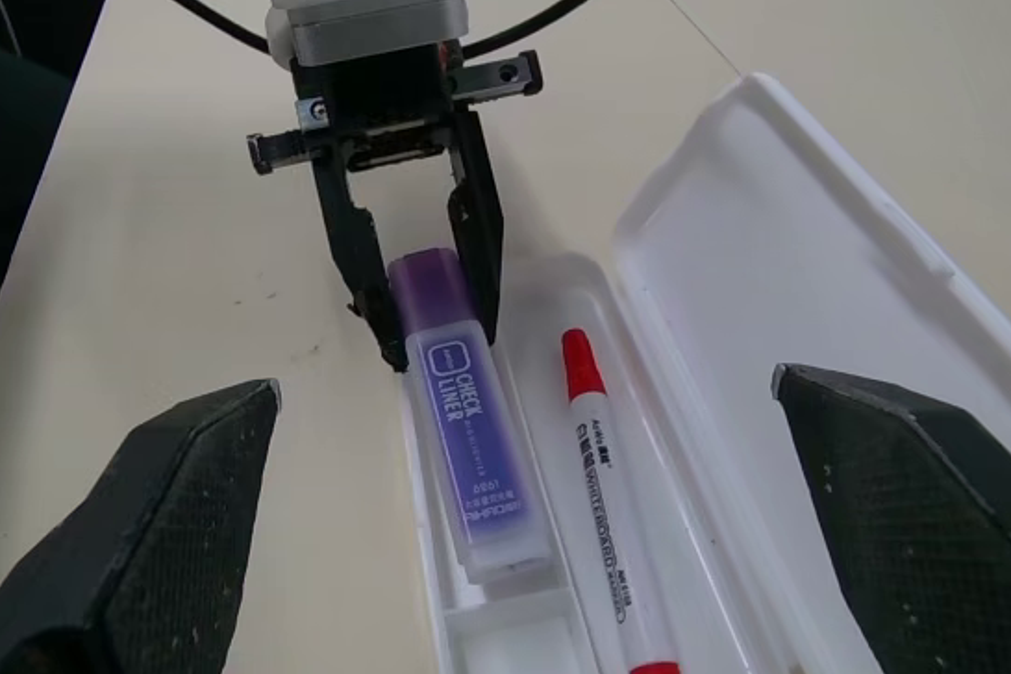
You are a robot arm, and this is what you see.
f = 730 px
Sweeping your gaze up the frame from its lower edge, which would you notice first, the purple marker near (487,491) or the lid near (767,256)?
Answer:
the purple marker
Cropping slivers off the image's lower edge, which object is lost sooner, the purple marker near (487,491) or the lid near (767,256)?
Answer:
the purple marker
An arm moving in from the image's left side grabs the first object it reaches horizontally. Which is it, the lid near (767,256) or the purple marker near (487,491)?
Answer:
the purple marker
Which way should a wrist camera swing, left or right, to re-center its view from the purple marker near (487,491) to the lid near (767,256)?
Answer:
right
